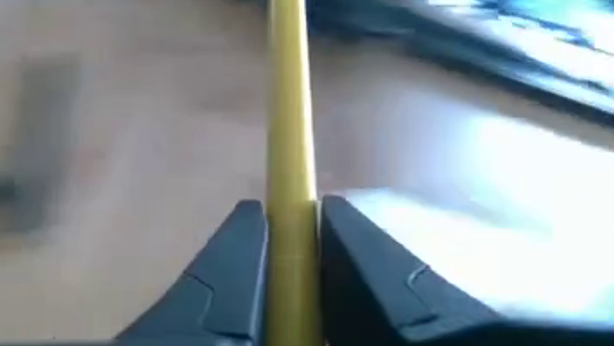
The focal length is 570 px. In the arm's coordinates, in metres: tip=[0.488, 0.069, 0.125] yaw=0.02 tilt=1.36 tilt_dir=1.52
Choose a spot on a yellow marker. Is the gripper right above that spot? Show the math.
Yellow marker: at (289, 142)
Spot straight below the gripper: (280, 223)
Error right in the image ~ -0.003 m
Error up in the image ~ 0.009 m
Image right, in the arm's axes = (cos(yaw), sin(yaw)) = (cos(0.02), sin(0.02)) = (1.000, 0.020)
Image up, in the arm's axes = (-sin(yaw), cos(yaw)) = (-0.020, 1.000)
Move = error right * image right + error up * image up = -0.003 * (1.000, 0.020) + 0.009 * (-0.020, 1.000) = (-0.003, 0.009) m
Target = tip + move = (0.488, 0.069) + (-0.003, 0.009) = (0.485, 0.078) m
Distance to move = sqrt((-0.003)**2 + 0.009**2) = 0.009 m
Lined up (within 0.02 m)? 0.009 < 0.02, so yes
